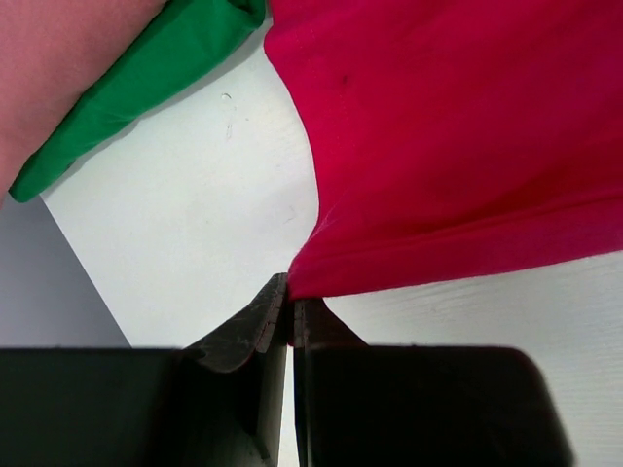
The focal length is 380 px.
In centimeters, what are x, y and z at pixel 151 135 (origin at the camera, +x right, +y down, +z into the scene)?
(-9.0, -6.0, 21.8)

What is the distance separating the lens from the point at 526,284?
0.16 meters

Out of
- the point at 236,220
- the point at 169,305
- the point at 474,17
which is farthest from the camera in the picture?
the point at 169,305

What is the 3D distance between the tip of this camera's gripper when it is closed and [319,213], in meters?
0.05

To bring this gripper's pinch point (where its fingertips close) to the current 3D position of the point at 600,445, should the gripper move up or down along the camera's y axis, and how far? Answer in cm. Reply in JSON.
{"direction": "down", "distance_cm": 7.6}

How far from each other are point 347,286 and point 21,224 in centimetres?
31.2

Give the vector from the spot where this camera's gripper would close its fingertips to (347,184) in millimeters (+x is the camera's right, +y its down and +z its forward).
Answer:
(24, -42, 26)

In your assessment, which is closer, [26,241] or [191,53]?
[191,53]

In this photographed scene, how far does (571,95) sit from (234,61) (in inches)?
5.50

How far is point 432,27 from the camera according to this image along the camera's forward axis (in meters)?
0.14

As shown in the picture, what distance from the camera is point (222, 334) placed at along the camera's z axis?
87 millimetres

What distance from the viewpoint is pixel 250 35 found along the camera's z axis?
0.559 ft

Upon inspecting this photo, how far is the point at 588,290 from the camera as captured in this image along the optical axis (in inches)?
5.89

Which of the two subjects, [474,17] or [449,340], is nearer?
[474,17]

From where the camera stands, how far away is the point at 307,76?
164 millimetres

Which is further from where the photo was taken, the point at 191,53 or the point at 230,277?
the point at 230,277

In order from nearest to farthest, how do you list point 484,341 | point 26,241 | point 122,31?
point 122,31 < point 484,341 < point 26,241

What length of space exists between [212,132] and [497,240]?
0.15 m

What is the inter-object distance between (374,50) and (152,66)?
0.329 ft

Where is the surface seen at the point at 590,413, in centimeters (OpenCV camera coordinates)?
(12.6, 7.7, 16.7)

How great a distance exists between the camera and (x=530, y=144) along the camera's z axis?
142mm

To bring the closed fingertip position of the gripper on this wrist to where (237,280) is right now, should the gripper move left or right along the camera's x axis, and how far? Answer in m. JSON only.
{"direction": "left", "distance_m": 0.037}

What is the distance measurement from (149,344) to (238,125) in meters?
0.20

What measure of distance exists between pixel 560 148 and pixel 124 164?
23.0 cm

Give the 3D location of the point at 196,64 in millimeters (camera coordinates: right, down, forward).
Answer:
(-49, -78, 168)

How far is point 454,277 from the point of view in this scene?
16.7cm

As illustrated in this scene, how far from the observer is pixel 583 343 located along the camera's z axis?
0.16 meters
